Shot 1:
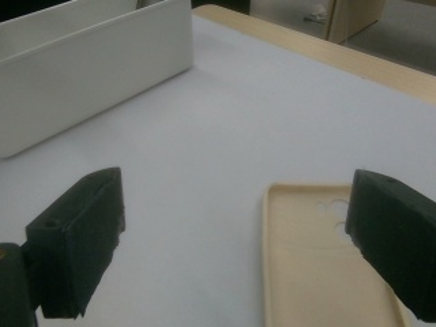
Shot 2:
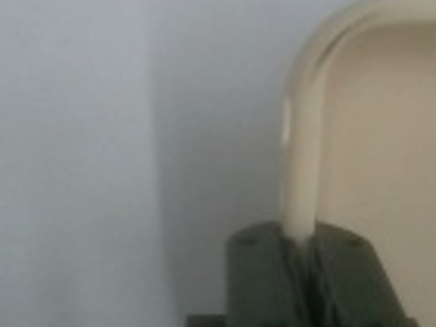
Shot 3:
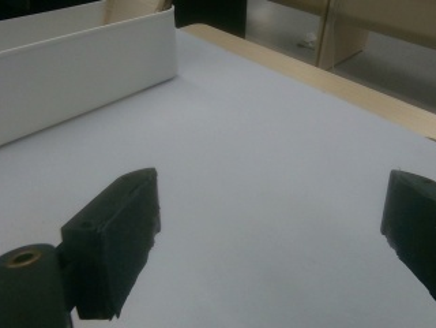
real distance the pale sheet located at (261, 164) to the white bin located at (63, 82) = 24 cm
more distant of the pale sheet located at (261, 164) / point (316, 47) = Point (316, 47)
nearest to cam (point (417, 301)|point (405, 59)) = Point (417, 301)
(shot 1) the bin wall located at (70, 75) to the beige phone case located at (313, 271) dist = 28 cm
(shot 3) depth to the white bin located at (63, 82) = 34 cm
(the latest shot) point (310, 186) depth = 28 cm
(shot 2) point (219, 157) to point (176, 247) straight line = 2 cm
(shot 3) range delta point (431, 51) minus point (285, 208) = 178 cm
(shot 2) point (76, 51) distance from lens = 13 cm
